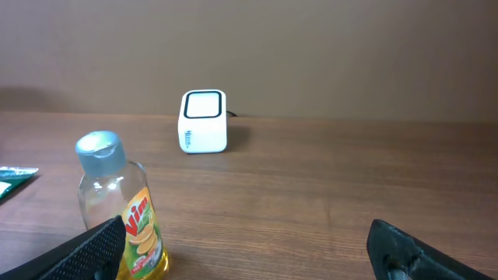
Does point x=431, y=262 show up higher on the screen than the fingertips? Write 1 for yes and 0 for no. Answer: 0
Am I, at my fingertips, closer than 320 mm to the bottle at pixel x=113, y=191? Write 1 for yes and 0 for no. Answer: 1
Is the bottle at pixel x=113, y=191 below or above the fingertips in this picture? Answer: above
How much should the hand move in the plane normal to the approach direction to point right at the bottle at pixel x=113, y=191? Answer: left: 105 mm; down: 48 mm
